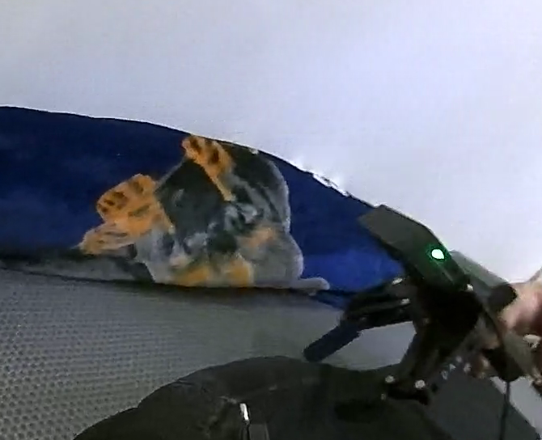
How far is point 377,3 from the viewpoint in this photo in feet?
1.580

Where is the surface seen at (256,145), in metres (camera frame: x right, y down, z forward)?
(-0.014, -0.076, 0.502)

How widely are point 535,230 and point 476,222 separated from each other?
31.2cm

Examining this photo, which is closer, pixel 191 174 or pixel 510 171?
pixel 191 174

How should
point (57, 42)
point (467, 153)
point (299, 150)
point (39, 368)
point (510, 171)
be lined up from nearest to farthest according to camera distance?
point (39, 368)
point (57, 42)
point (299, 150)
point (467, 153)
point (510, 171)

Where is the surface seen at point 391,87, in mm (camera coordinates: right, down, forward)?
(143, -158, 564)

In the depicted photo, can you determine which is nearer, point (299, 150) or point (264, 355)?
point (264, 355)

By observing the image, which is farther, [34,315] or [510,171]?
[510,171]

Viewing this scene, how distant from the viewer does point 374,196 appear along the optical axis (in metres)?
0.662

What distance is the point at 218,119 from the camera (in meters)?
0.462

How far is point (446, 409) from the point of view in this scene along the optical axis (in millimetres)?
505

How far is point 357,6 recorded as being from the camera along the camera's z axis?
1.552ft

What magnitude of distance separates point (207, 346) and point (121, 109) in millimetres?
208

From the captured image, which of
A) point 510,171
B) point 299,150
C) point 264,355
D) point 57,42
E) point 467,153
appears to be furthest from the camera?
point 510,171

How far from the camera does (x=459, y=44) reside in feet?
1.888

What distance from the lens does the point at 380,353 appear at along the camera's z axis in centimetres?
53.4

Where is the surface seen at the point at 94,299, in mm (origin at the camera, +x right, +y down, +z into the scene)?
(-128, 56, 343)

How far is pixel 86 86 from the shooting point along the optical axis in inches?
14.57

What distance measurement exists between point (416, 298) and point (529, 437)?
1.238 ft

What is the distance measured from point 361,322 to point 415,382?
100 mm

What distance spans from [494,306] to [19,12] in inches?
16.02

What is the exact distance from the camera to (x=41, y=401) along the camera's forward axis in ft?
0.786

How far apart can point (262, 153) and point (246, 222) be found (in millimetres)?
75
